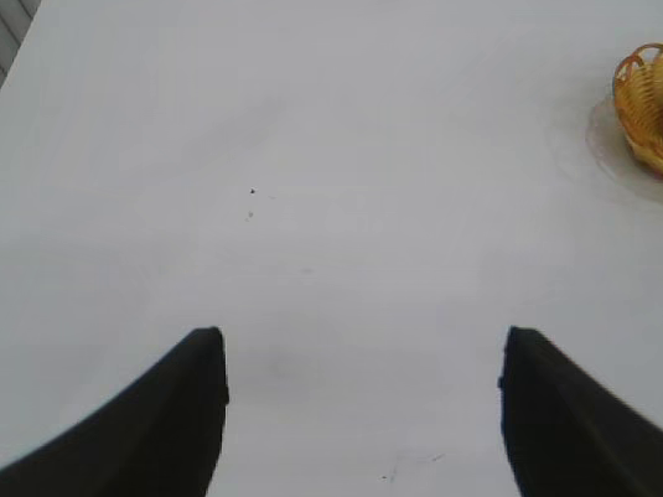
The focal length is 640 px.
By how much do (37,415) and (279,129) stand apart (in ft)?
0.706

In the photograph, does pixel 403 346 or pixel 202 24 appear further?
pixel 202 24

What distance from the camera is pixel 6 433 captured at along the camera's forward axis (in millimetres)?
318

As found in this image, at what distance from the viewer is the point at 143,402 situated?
0.094m

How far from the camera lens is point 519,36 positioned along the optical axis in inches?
18.07

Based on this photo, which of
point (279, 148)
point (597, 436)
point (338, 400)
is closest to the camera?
point (597, 436)

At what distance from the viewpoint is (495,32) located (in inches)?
18.20

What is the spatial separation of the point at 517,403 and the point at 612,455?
0.112 feet

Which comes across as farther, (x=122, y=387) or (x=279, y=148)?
(x=279, y=148)

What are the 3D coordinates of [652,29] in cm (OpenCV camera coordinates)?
(23.4, -16.0, 45.4)

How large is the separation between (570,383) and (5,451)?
0.296m

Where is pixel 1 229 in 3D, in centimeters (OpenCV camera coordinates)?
(-19.2, -1.1, 38.7)

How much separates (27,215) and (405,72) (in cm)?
25.9

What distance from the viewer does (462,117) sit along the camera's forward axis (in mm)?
417

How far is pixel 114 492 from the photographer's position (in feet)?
0.246

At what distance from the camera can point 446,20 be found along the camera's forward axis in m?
0.474

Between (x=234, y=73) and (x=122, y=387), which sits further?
(x=234, y=73)

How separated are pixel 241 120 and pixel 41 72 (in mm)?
157

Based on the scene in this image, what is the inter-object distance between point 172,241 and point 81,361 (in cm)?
8.1

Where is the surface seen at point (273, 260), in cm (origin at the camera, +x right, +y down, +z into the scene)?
(-3.3, 0.7, 36.2)

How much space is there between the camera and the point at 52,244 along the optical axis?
37.8 cm

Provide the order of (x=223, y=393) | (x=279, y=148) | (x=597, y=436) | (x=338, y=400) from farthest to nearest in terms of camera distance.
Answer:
1. (x=279, y=148)
2. (x=338, y=400)
3. (x=223, y=393)
4. (x=597, y=436)

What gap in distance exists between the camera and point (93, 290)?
359 millimetres
